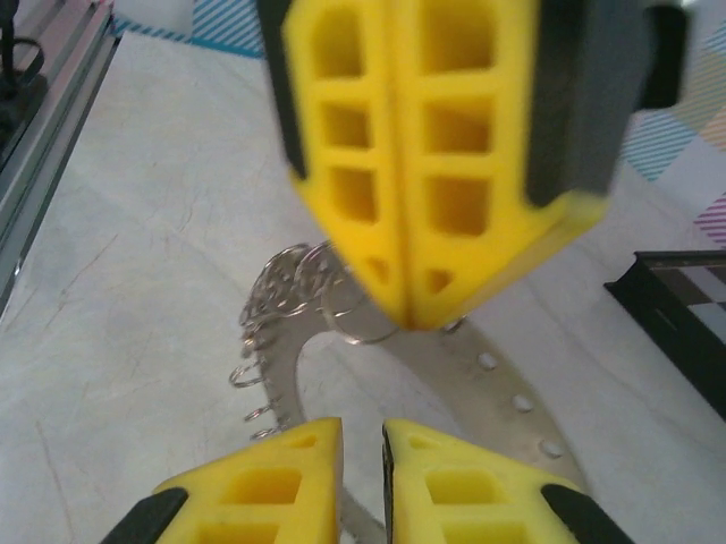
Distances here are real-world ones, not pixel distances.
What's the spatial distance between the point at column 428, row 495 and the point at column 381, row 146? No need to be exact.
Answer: 5 cm.
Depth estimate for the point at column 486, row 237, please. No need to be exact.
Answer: 6 cm.
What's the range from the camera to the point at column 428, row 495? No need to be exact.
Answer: 6 cm.
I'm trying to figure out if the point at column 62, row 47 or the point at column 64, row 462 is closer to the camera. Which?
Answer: The point at column 64, row 462.
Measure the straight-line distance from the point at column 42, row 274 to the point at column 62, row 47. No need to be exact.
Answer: 30 cm.
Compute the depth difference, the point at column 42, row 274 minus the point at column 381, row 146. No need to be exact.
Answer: 18 cm.
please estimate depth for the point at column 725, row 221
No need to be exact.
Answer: 56 cm.
